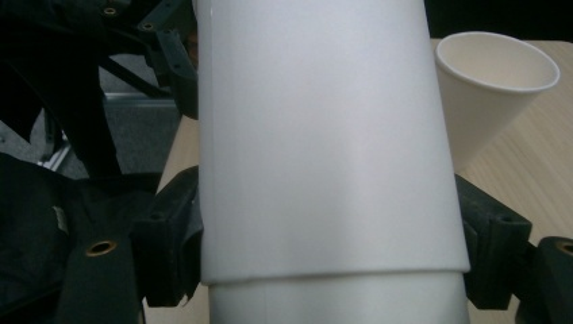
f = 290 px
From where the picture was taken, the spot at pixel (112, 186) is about 42.7 centimeters away.
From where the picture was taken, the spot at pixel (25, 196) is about 30.3 centimeters away.
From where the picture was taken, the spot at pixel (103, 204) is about 33.9 centimeters away.
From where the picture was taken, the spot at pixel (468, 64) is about 26.5 centimeters away.
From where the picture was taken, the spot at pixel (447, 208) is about 6.9 centimeters away.
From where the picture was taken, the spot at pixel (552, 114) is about 35.2 centimeters away.
